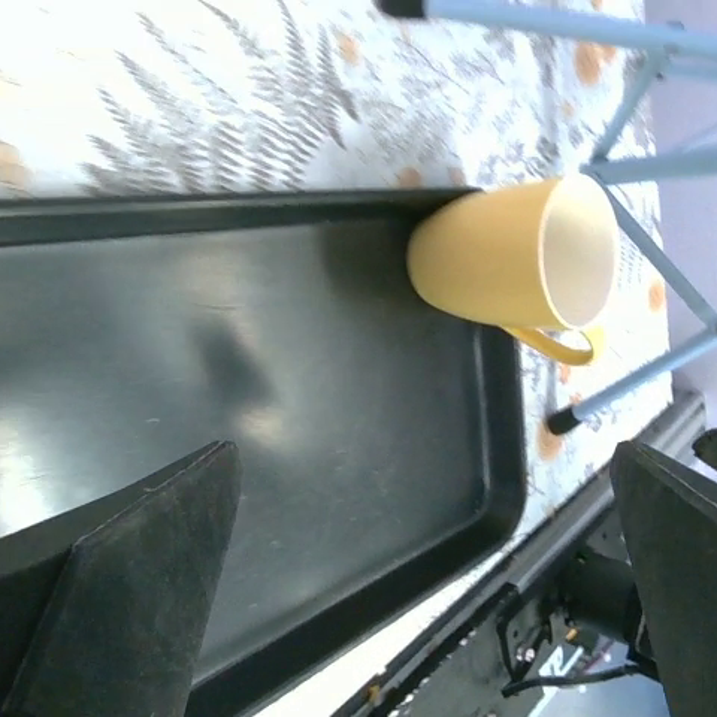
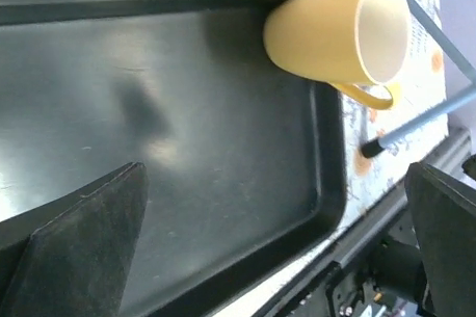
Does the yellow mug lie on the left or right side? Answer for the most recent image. Right.
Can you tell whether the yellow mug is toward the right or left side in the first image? Right.
